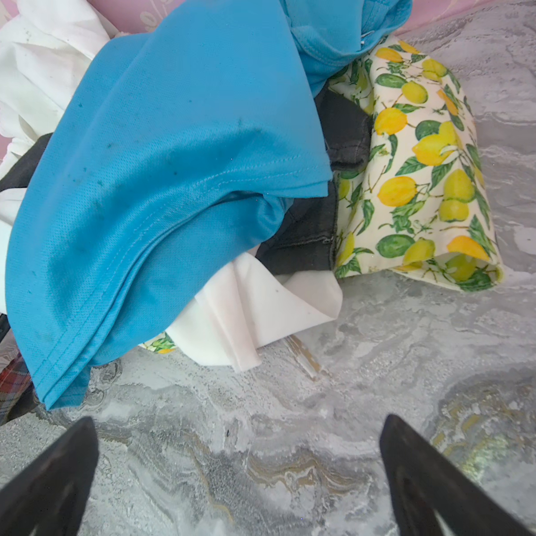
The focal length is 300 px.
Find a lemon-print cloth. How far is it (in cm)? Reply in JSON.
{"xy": [413, 207], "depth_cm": 20.7}
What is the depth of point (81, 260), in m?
0.20
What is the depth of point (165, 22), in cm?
21.7
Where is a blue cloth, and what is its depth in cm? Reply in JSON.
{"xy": [184, 149], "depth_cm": 17.8}
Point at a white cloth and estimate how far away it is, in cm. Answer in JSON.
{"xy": [247, 309], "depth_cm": 22.0}
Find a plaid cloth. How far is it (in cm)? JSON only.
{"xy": [11, 399], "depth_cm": 30.7}
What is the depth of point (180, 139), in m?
0.18
